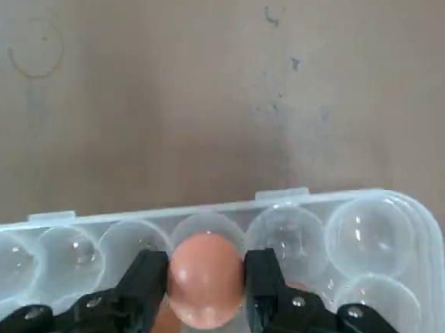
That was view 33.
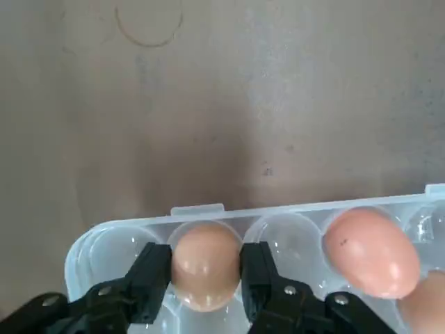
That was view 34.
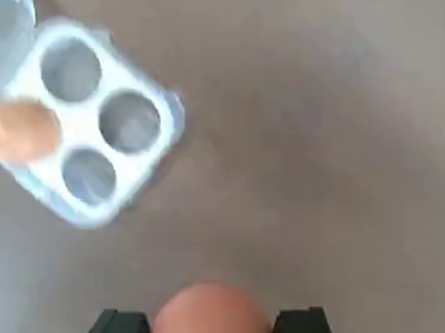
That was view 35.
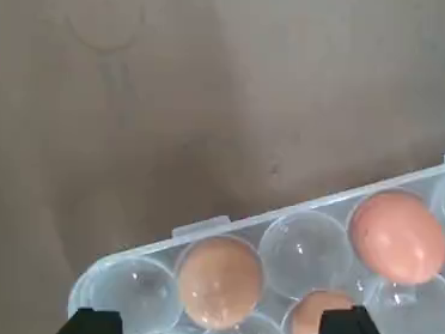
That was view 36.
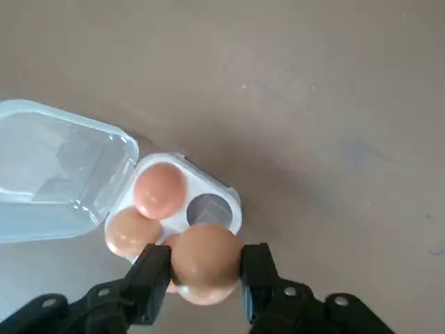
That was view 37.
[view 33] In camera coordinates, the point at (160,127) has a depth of 21.0cm.
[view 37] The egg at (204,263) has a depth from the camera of 12.1cm.
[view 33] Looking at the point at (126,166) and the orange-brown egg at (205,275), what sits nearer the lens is the orange-brown egg at (205,275).
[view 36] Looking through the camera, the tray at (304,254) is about 25.7cm away.
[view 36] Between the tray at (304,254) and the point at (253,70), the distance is 10.6cm.
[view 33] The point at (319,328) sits 8.4cm from the camera.
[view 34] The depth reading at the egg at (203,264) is 12.1cm.
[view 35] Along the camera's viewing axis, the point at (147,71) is 31.9cm out.
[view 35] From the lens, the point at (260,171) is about 31.9cm away.
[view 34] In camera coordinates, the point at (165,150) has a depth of 18.1cm.
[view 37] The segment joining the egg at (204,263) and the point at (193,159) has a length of 14.7cm.
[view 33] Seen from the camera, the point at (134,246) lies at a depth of 19.7cm.
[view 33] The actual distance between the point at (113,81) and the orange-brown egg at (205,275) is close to 15.7cm.
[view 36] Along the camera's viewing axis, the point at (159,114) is 26.1cm out.
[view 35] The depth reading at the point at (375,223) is 31.1cm.
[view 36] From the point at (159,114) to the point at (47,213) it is 8.9cm.
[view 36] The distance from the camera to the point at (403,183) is 23.0cm.
